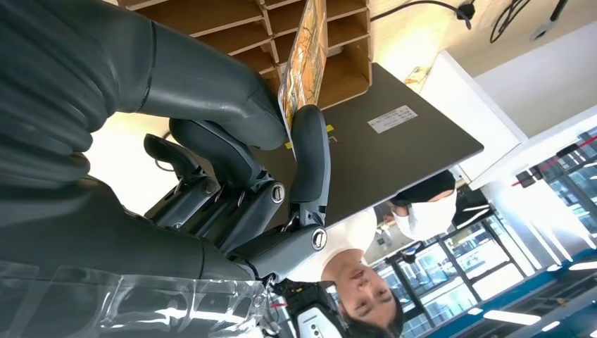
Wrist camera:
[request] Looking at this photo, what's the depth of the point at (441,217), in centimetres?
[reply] 212.9
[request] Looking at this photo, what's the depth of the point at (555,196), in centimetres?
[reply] 547.4
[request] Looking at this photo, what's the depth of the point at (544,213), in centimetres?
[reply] 554.1
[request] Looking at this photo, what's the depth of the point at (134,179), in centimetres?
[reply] 52.3
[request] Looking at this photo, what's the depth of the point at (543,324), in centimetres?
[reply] 367.6
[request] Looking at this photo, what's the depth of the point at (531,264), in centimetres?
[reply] 565.3
